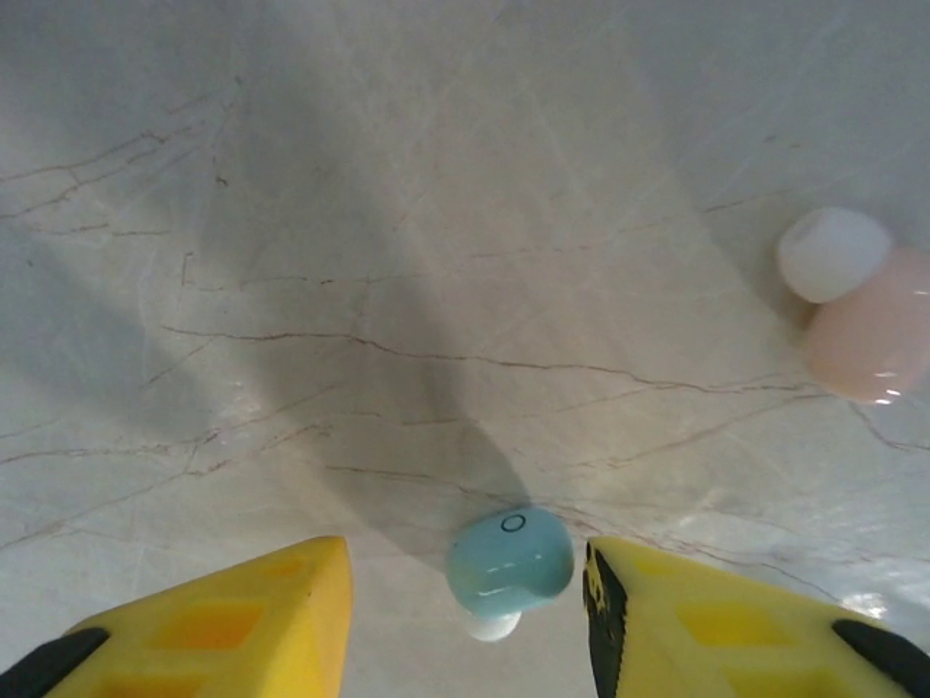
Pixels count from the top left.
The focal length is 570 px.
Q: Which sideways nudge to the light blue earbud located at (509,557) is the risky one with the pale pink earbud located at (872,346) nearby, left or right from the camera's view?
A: Right.
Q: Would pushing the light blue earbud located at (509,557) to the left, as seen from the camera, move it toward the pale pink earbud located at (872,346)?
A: No.
